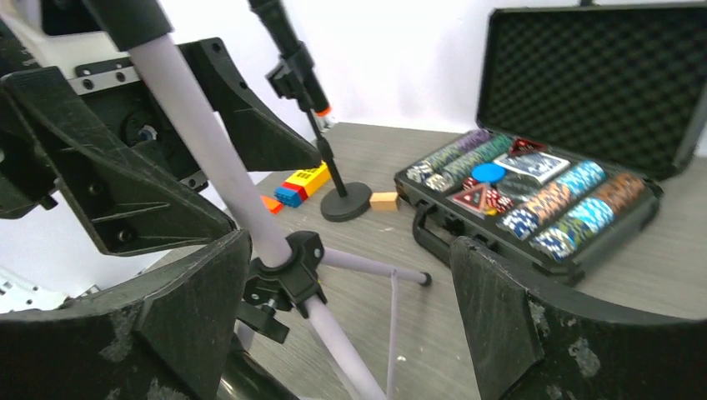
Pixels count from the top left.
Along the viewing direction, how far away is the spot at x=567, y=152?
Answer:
55.9cm
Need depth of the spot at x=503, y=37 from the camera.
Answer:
62.4cm
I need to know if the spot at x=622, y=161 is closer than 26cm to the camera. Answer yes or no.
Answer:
no
